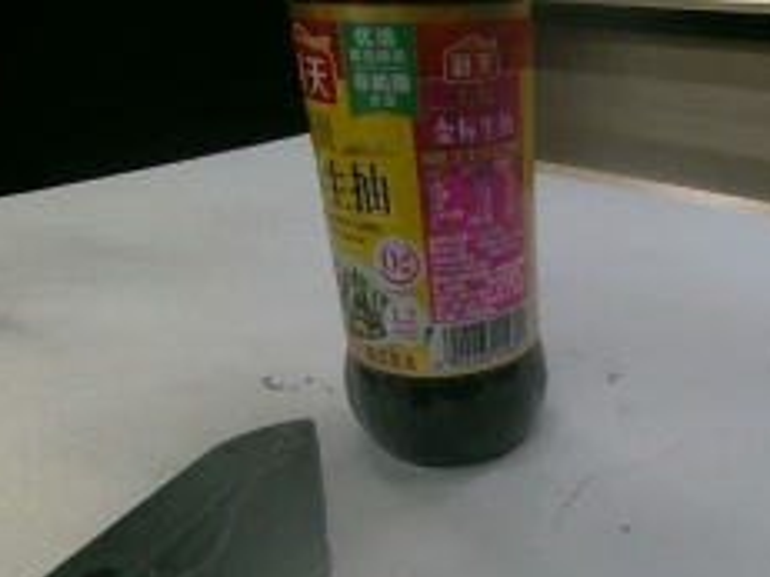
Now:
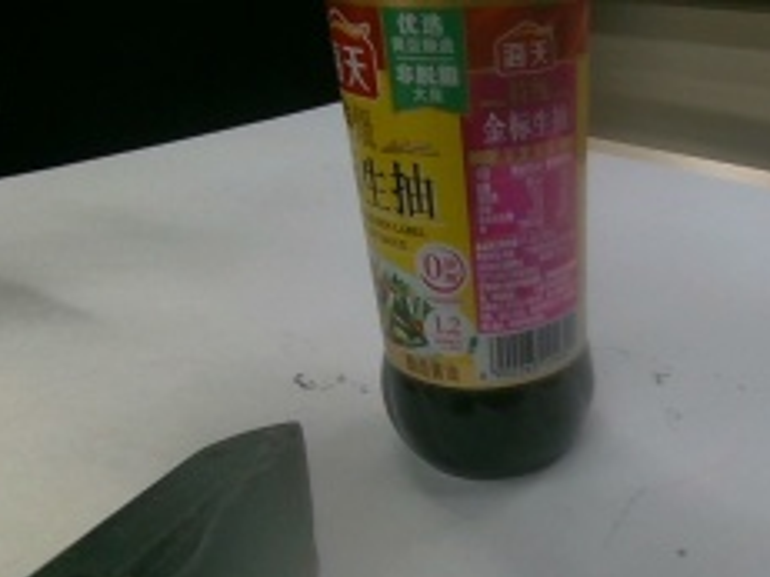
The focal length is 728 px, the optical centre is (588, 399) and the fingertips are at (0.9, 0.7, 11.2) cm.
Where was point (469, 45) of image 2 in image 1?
[419, 55]
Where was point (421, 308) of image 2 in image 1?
[379, 301]
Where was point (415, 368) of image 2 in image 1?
[374, 358]
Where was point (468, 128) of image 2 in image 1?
[420, 131]
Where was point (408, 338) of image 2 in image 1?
[368, 330]
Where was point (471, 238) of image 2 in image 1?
[425, 233]
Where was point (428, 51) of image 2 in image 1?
[382, 61]
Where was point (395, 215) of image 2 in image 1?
[354, 212]
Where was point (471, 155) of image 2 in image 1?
[423, 155]
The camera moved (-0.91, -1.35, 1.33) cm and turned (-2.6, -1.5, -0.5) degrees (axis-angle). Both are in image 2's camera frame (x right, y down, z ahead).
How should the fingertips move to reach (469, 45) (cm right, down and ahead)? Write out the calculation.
Same point in image 1: (419, 55)
Lens distortion: small
Without the rotation = (419, 55) rotated by (2.6, 1.5, 0.5) degrees = (439, 14)
Disparity in y = 14 - 45 = -31 px
Pixels from centre = 14 - 399 = -385 px
Depth = (focal length * move down - pixels from centre * move ahead) / disparity = (728 * (-1.35) - (-385) * 1.33) / (-31) = (-982.8 - (-512.05)) / (-31) = -470.75 / (-31) = 15.2 cm
Right of the camera = (x - centre x) * depth / focal length = (469 - 588) * 15.2 / 728 = -2.5 cm
Down from the camera = (y - centre y) * depth / focal length = (45 - 399) * 15.2 / 728 = -7.4 cm
From the fingertips = (right, down, depth) - fingertips = (-2.5, -7.4, 15.2) - (0.9, 0.7, 11.2) = (-3.4, -8.1, 4.0) cm
Between the fingers? no
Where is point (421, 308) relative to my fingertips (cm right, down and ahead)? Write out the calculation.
Same point in image 1: (379, 301)
Lens distortion: small
Without the rotation = (379, 301) rotated by (2.6, 1.5, 0.5) degrees = (399, 266)
Disparity in y = 266 - 308 = -42 px
Pixels from centre = 266 - 399 = -133 px
Depth = (focal length * move down - pixels from centre * move ahead) / disparity = (728 * (-1.35) - (-133) * 1.33) / (-42) = (-982.8 - (-176.89)) / (-42) = -805.91 / (-42) = 19.2 cm
Right of the camera = (x - centre x) * depth / focal length = (421 - 588) * 19.2 / 728 = -4.4 cm
Down from the camera = (y - centre y) * depth / focal length = (308 - 399) * 19.2 / 728 = -2.4 cm
From the fingertips = (right, down, depth) - fingertips = (-4.4, -2.4, 19.2) - (0.9, 0.7, 11.2) = (-5.3, -3.1, 8.0) cm
Between the fingers? no
